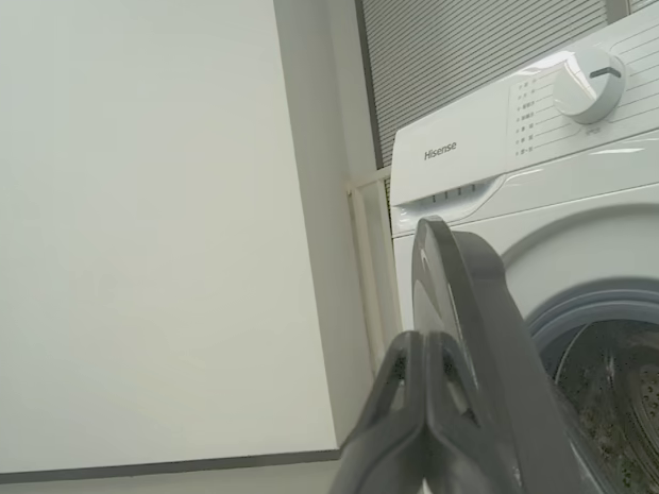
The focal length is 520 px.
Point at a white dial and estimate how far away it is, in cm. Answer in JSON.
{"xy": [586, 90], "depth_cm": 40.5}
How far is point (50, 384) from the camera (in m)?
1.759
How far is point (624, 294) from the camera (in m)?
0.405
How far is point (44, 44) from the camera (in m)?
1.641
